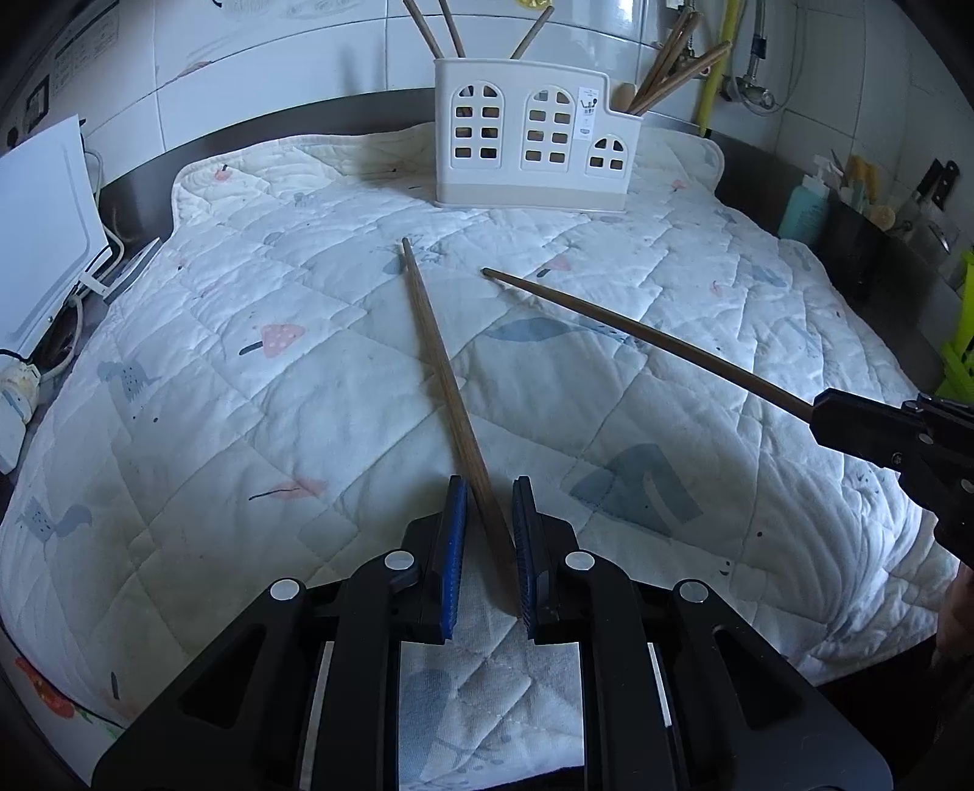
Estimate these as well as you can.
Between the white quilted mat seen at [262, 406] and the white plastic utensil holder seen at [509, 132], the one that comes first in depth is the white quilted mat.
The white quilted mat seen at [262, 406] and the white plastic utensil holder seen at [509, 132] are 280 mm apart.
